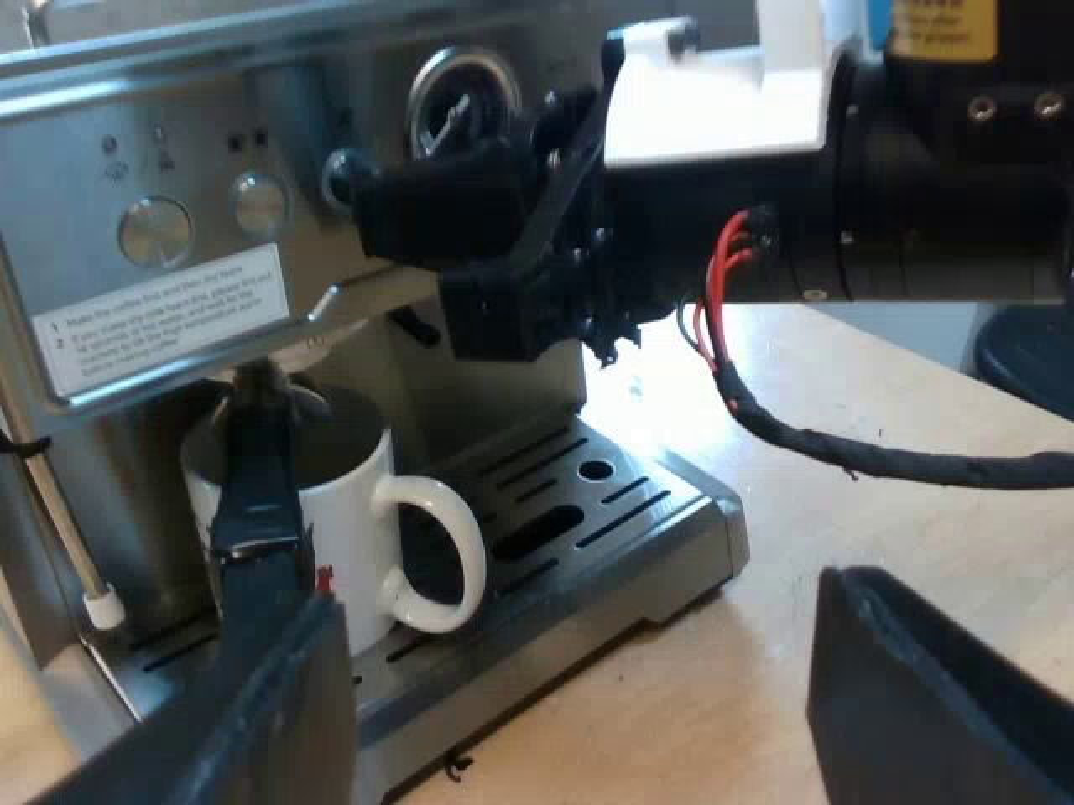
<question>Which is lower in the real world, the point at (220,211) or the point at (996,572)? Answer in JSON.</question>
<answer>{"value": "point at (996,572)"}</answer>
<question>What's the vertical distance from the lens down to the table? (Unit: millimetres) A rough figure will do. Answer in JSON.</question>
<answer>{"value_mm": 385}</answer>
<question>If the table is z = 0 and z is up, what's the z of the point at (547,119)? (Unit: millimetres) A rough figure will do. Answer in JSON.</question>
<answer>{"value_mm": 298}</answer>
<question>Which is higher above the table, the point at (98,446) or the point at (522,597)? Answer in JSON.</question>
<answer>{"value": "point at (98,446)"}</answer>
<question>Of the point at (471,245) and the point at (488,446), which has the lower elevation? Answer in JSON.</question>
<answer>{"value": "point at (488,446)"}</answer>
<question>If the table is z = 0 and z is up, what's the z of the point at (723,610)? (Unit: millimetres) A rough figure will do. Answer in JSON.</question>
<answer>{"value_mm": 0}</answer>
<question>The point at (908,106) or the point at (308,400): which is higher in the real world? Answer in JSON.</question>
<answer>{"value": "point at (908,106)"}</answer>
